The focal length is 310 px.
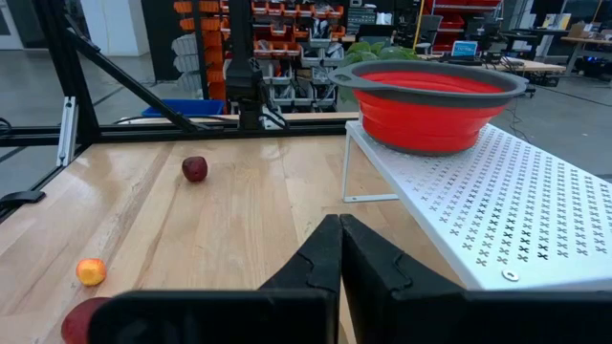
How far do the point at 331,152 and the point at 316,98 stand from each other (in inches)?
71.55

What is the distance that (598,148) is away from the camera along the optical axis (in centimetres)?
301.7

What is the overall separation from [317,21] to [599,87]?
5921 mm

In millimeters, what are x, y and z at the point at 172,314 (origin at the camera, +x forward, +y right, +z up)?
(35, -15, -16)

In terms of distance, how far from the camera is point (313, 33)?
221.3cm

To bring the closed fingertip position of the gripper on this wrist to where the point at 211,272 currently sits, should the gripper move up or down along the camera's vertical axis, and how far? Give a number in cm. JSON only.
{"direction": "down", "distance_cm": 10.1}

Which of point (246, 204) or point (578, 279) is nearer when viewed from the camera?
point (578, 279)

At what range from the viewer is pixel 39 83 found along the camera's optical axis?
13.212 ft

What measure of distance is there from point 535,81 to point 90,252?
3.492m

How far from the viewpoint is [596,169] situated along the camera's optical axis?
2599 mm

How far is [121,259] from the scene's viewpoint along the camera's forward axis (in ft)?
1.263

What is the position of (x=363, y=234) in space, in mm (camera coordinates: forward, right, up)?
(86, 16, -17)

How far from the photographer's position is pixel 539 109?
4.209m

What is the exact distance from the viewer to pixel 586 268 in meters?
0.200

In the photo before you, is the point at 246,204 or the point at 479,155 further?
the point at 246,204

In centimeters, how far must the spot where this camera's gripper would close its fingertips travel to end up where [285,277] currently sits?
5.0

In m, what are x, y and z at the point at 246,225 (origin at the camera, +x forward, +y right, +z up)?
(0.454, -0.090, -0.077)

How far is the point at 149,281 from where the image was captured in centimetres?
35.6

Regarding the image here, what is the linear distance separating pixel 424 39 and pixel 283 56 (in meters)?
2.364

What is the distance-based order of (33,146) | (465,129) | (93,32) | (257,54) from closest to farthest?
(465,129)
(33,146)
(257,54)
(93,32)

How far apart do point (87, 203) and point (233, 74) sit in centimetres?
38.2

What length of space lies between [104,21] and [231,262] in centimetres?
589.5

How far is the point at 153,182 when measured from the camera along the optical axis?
0.554 metres

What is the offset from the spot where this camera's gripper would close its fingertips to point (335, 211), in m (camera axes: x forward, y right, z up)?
(0.382, 0.034, -0.042)

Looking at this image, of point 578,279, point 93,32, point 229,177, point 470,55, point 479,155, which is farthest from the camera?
point 93,32

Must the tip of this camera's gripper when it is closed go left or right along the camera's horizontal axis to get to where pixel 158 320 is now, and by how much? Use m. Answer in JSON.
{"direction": "left", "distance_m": 0.028}

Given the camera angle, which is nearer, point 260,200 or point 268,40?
point 260,200
